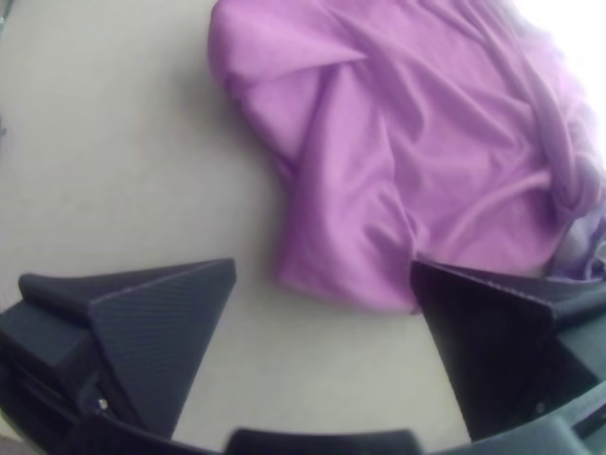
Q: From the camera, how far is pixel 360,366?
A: The camera sees pixel 360,366 at a depth of 15.5 cm.
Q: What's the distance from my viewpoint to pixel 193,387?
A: Pixel 193,387 sits 14.0 cm from the camera.
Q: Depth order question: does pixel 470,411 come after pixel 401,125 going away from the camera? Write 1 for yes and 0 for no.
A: 0
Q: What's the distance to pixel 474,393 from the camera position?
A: The estimated depth of pixel 474,393 from the camera is 6.1 cm.
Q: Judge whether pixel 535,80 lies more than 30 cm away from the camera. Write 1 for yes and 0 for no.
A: 0
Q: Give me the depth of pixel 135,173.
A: From the lens, pixel 135,173 is about 14.2 cm away.
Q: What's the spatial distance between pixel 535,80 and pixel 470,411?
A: The distance of pixel 535,80 from pixel 470,411 is about 23.9 cm.
